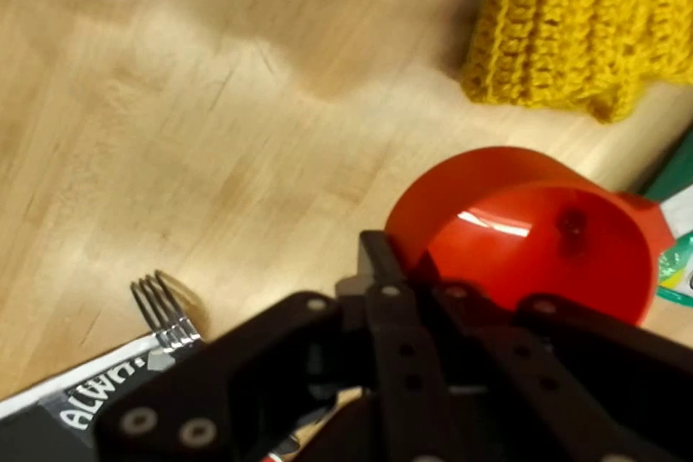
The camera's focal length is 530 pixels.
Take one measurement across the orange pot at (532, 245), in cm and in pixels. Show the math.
Actual size ≈ 7.7 cm
Opposite edges: (407, 189), (657, 279)
Apparent size = √((657 - 407)² + (279 - 189)²) = 266 px
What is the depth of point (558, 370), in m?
0.092
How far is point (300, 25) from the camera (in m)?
0.269
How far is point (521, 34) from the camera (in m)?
0.235
